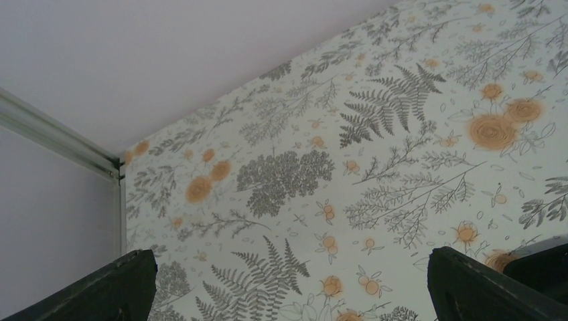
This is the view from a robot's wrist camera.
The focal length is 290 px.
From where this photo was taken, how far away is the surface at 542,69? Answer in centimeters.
32.5
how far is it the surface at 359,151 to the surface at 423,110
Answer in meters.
0.092
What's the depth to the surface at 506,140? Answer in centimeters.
30.2
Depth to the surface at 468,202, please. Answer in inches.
11.2
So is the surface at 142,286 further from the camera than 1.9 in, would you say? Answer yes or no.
Yes
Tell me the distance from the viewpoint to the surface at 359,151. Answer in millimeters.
352
